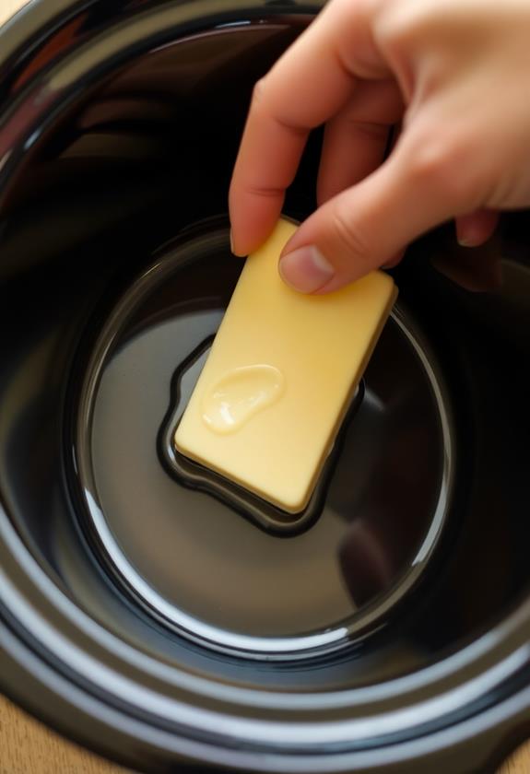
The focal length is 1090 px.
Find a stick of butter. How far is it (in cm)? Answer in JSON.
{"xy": [282, 377], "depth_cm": 33.2}
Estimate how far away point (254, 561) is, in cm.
34.4
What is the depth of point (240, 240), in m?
0.337
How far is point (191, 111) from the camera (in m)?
0.330
